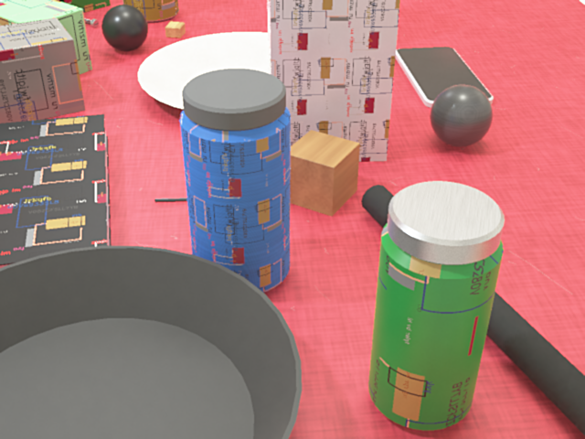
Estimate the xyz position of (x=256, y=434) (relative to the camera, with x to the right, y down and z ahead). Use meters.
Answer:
(-0.020, 0.120, 0.411)

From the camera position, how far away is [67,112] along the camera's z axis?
0.754 meters

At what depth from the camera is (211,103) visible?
0.441 metres

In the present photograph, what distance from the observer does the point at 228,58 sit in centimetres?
86.6

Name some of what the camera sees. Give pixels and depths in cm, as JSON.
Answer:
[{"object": "phone", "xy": [436, 71], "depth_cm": 83.0}]

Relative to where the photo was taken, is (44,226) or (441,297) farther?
(44,226)

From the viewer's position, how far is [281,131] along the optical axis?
45.7cm

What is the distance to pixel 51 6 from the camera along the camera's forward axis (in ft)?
2.675

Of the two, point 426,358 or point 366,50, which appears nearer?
point 426,358

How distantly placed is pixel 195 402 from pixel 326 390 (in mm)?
80

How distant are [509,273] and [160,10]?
0.629 metres

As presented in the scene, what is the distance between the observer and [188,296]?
1.589ft

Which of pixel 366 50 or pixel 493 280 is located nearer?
pixel 493 280

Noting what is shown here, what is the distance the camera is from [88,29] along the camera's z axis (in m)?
0.961

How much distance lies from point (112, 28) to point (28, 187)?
33.4cm

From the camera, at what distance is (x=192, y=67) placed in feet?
2.764

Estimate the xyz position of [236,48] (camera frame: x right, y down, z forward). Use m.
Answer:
(-0.067, -0.205, 0.877)

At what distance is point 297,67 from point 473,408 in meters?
0.320
